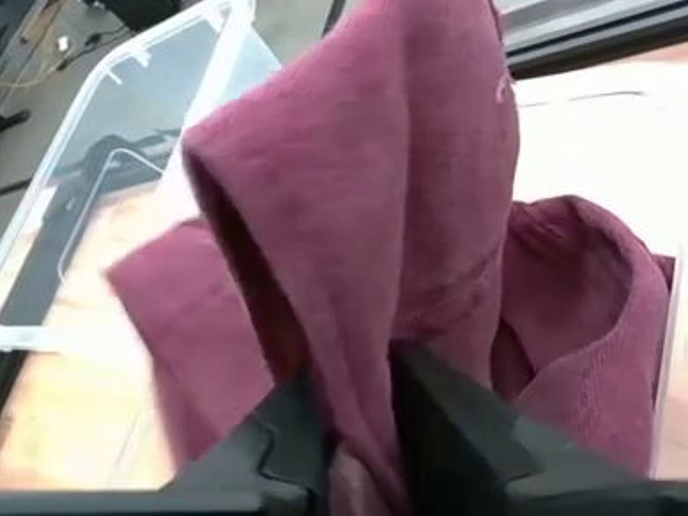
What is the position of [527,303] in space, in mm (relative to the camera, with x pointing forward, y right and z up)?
(205, 65, -16)

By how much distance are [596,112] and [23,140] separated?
3997 millimetres

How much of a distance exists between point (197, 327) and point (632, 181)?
0.900 ft

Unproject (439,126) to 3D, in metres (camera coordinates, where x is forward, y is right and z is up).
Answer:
(0.103, 0.017, 0.023)

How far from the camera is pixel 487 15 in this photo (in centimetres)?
10.8

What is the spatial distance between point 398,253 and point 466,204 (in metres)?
0.020

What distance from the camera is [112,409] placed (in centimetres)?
48.6

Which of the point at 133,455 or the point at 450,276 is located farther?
the point at 133,455

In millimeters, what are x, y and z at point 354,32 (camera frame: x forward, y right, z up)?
(96, 2, 37)

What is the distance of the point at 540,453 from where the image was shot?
64 mm

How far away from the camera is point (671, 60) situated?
346 millimetres

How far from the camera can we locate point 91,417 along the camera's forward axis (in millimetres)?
498

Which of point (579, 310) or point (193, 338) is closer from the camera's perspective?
point (193, 338)

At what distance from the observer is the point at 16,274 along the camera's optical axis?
407mm

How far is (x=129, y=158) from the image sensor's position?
0.490 metres

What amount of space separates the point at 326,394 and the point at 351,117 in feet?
0.139

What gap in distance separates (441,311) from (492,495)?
0.051 meters

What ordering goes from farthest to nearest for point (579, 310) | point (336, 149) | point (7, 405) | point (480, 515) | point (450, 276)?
point (7, 405) > point (579, 310) > point (450, 276) > point (336, 149) > point (480, 515)

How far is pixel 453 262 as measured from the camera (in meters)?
0.110

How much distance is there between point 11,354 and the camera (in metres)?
0.609

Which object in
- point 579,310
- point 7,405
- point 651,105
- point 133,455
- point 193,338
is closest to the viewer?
point 193,338

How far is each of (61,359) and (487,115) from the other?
57.6 centimetres
